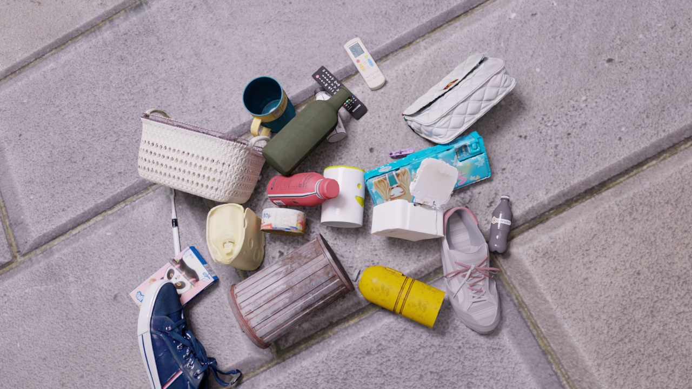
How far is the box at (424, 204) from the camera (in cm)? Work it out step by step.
Opposite edges: (371, 233), (457, 169)
Actual size ≈ 18.8 cm
Size in the image = √((457 - 371)² + (233 - 169)²) = 107 px
Focal length ≈ 500 px
Depth = focal length × actual size / size in the image = 500 × 18.8 / 107 = 87.9 cm
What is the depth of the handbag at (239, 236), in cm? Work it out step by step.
Opposite edges: (235, 203), (235, 268)
Actual size ≈ 12.4 cm
Size in the image = 268 - 203 = 65 px
Depth = focal length × actual size / size in the image = 500 × 12.4 / 65 = 95.4 cm
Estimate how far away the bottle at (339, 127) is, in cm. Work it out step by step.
Opposite edges: (320, 86), (336, 142)
Actual size ≈ 12.0 cm
Size in the image = √((336 - 320)² + (142 - 86)²) = 58 px
Depth = focal length × actual size / size in the image = 500 × 12.0 / 58 = 103.4 cm
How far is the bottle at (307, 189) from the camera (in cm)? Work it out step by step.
Opposite edges: (266, 189), (339, 189)
Actual size ≈ 13.6 cm
Size in the image = 339 - 266 = 73 px
Depth = focal length × actual size / size in the image = 500 × 13.6 / 73 = 93.2 cm
